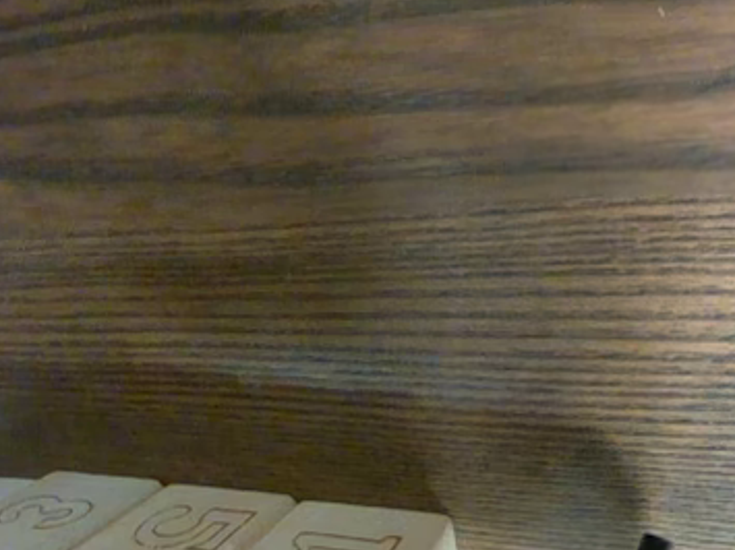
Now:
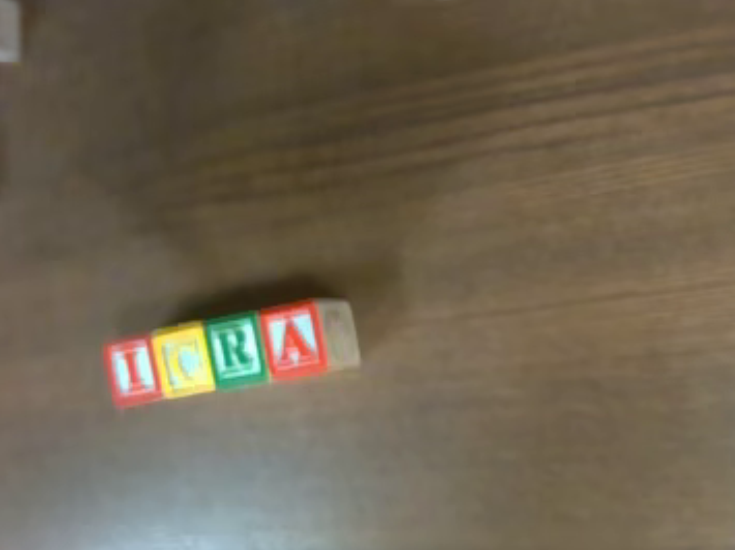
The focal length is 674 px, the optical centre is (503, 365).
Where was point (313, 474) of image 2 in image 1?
out of view
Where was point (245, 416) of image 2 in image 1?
out of view
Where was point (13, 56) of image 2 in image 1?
out of view
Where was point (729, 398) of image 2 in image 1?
out of view
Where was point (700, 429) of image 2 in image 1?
out of view
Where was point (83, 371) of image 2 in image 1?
out of view
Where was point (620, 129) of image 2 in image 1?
out of view
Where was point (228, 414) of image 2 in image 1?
out of view
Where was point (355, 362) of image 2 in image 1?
out of view
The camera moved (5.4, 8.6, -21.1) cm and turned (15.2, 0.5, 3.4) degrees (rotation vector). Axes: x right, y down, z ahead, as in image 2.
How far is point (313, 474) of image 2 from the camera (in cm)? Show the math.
In image 1: out of view, so can't triangulate
Depth by eye ≈ 33.4 cm
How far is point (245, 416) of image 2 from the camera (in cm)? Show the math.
In image 1: out of view, so can't triangulate
Depth by eye ≈ 34.1 cm
